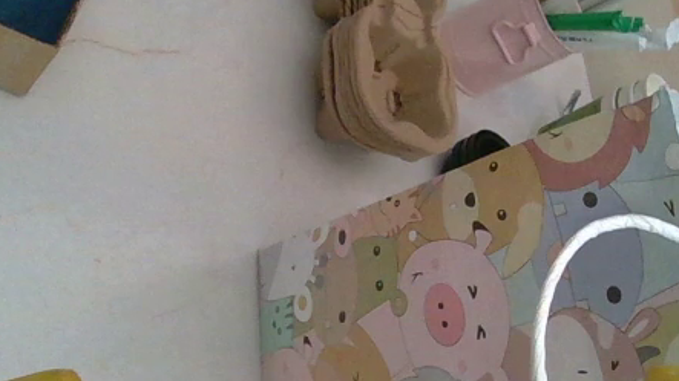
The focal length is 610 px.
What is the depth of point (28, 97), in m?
0.323
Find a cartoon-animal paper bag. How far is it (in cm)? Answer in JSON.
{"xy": [397, 306], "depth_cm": 28.6}
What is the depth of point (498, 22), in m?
0.556
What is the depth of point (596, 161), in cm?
22.5
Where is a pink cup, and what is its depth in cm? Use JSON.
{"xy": [498, 39], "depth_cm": 55.9}
